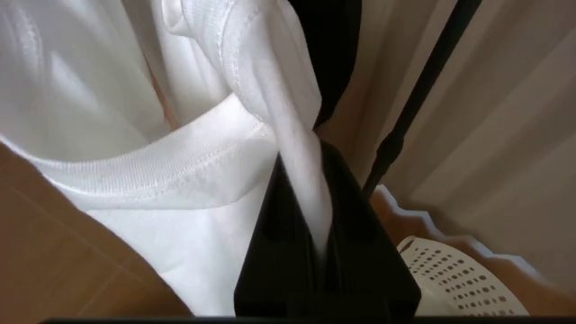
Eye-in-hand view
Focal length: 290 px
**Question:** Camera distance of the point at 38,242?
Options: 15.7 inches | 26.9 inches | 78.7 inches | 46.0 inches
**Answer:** 46.0 inches

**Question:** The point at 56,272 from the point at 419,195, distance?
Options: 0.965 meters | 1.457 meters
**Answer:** 1.457 meters

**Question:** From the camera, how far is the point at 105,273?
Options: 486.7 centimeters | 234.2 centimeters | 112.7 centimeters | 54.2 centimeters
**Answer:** 112.7 centimeters

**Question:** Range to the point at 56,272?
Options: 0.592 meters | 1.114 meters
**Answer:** 1.114 meters

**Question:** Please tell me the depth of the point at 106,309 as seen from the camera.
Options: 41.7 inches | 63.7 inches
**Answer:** 41.7 inches

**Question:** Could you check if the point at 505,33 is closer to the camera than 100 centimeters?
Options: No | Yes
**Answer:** Yes

